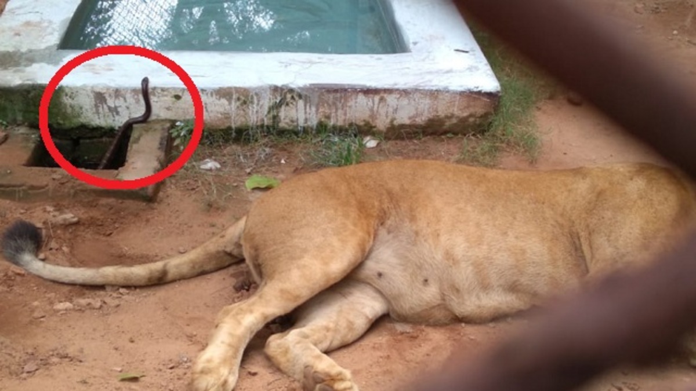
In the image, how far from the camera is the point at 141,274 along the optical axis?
416 cm

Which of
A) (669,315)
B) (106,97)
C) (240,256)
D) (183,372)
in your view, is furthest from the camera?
(106,97)

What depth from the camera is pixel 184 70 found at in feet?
17.7

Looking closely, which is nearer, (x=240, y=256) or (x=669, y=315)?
(x=669, y=315)

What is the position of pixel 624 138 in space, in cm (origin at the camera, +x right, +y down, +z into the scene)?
(26, -5, 87)

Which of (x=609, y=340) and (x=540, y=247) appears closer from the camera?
(x=609, y=340)

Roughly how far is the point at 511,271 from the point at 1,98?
304 centimetres

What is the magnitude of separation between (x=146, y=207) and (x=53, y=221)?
1.61 ft

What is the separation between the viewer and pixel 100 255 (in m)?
4.52

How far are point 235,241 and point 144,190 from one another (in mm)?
827

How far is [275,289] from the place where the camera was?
3840 millimetres

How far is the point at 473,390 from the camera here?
77 cm

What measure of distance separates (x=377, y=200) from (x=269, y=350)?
33.9 inches

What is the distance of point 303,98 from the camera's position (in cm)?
532

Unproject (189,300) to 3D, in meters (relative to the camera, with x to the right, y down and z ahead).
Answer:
(-0.72, 0.48, 4.17)

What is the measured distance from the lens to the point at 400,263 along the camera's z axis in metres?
4.14

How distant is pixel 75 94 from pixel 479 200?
244 centimetres

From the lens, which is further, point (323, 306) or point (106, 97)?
point (106, 97)

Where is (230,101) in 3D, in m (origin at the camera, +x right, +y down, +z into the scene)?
(-0.68, -0.54, 5.29)

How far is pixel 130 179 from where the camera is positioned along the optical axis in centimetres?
488

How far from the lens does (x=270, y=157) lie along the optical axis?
17.6ft

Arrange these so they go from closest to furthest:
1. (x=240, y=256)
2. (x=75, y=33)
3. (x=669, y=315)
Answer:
(x=669, y=315), (x=240, y=256), (x=75, y=33)

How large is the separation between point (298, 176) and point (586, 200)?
51.7 inches
